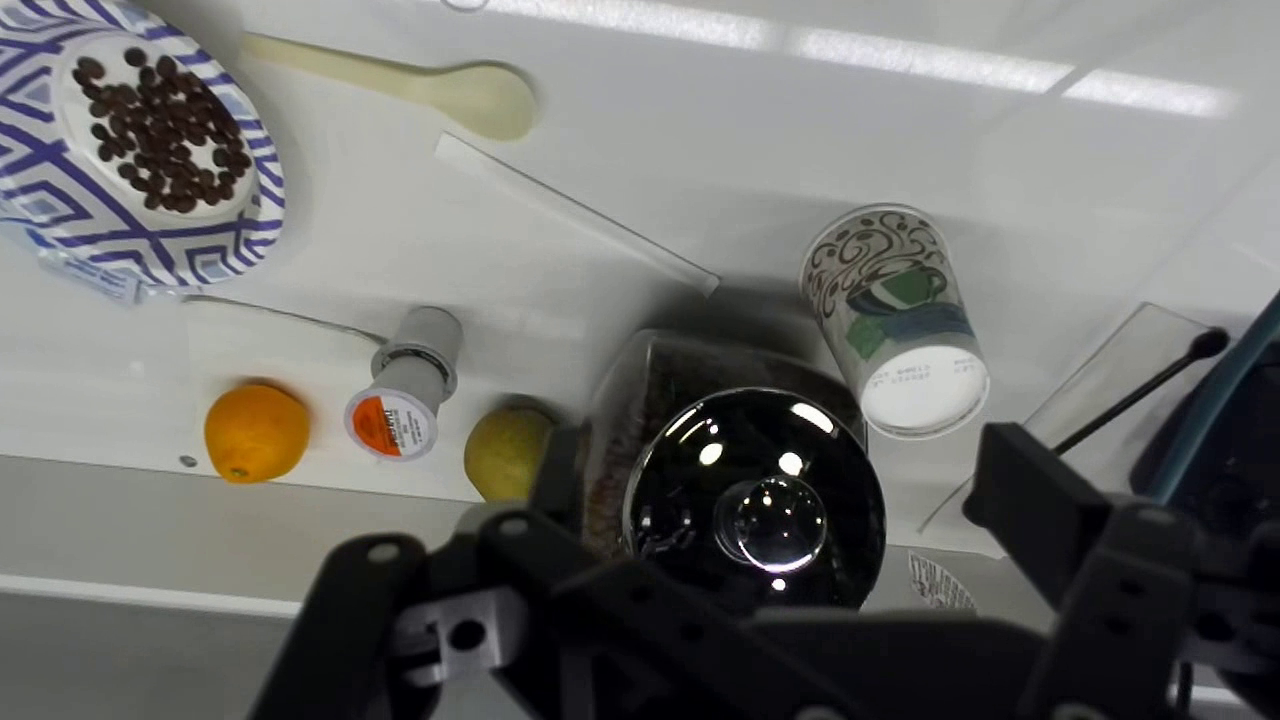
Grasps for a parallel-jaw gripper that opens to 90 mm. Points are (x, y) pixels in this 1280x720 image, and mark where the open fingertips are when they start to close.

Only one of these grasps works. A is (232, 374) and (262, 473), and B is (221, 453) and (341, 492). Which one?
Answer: A

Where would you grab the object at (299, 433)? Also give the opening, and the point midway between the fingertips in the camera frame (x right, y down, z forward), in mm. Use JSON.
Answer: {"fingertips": [[195, 399], [322, 452]], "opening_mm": 84, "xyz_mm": [-254, 40, 485]}

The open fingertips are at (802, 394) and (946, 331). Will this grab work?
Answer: No

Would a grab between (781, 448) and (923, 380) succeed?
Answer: No

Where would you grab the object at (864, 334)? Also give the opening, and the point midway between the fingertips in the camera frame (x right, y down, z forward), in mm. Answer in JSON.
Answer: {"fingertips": [[821, 374], [988, 309]], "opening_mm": 86, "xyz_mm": [130, -11, 371]}

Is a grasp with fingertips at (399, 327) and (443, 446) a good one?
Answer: Yes

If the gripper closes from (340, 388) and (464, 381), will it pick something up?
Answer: Yes

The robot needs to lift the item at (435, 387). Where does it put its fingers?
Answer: [[345, 369], [463, 415]]

